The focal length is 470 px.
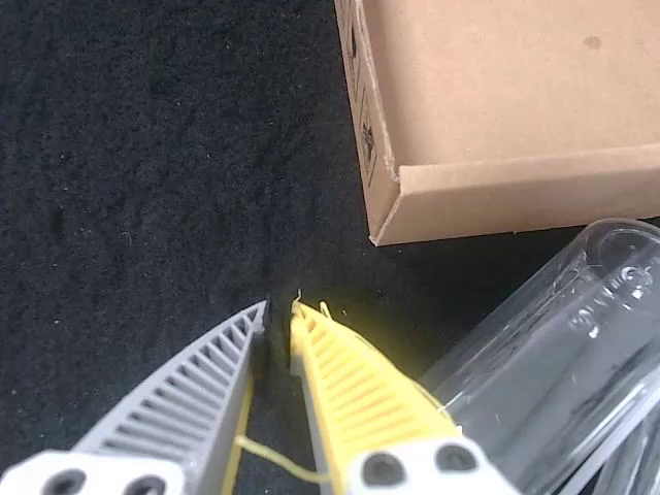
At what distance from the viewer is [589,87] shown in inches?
7.23

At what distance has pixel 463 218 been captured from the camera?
5.47 inches

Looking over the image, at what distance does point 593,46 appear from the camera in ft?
0.620

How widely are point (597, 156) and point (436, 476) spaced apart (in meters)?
0.089

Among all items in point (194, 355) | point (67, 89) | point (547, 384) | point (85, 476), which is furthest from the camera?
point (67, 89)

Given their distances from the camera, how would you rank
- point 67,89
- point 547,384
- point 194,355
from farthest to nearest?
point 67,89, point 547,384, point 194,355

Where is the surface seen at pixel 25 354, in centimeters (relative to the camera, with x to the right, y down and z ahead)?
(-9.6, 3.7, 15.5)

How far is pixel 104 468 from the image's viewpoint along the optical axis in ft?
0.234

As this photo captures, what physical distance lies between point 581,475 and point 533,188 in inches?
3.31

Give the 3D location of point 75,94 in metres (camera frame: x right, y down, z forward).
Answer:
(-0.093, -0.057, 0.182)

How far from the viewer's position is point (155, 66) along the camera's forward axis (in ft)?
0.608

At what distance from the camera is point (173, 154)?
0.574ft

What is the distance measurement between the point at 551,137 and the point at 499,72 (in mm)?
33

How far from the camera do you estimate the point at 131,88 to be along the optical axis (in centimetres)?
18.3

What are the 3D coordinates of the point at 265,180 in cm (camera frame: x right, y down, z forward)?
(-1.9, -2.2, 17.2)

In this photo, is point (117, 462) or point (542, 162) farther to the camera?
point (542, 162)

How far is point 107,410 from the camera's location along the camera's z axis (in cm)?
15.0

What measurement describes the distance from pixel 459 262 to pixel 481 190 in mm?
52

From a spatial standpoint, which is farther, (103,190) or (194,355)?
(103,190)

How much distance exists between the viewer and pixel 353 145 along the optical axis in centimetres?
17.6

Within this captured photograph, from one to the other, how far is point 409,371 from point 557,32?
0.149 metres

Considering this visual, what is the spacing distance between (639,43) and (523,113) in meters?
0.062
